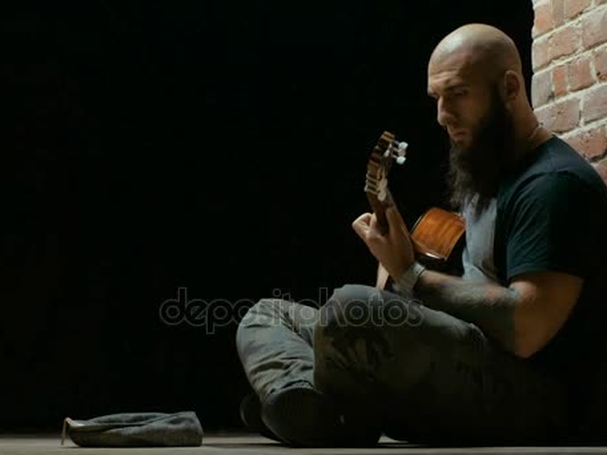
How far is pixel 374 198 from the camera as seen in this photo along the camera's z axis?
510 centimetres

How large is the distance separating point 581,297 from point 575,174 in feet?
0.77

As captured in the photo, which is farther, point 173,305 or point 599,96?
point 173,305

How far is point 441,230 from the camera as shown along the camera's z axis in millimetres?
5404

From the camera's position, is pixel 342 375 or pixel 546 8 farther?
pixel 546 8

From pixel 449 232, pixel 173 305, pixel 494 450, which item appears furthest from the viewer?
pixel 173 305

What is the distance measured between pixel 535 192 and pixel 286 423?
0.65 m

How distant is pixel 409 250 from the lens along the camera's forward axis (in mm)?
5083

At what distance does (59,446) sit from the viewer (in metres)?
5.47

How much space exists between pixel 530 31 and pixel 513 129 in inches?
161

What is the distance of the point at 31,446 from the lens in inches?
218

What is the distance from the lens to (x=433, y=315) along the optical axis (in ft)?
15.8

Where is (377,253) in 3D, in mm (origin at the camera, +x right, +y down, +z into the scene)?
(145, 51, 5122)

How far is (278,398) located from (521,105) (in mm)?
799

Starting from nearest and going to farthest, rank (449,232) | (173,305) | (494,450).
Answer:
(494,450)
(449,232)
(173,305)

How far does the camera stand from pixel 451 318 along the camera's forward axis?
4.86 metres

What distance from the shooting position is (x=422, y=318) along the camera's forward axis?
475 cm

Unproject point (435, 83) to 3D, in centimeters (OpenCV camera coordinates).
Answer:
(27, -29, 527)

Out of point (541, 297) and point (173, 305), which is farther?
point (173, 305)

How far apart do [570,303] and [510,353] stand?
15 cm

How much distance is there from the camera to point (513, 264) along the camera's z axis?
4.85 meters

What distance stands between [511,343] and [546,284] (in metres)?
0.13

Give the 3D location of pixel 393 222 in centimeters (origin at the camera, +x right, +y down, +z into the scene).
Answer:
(18, -1, 510)
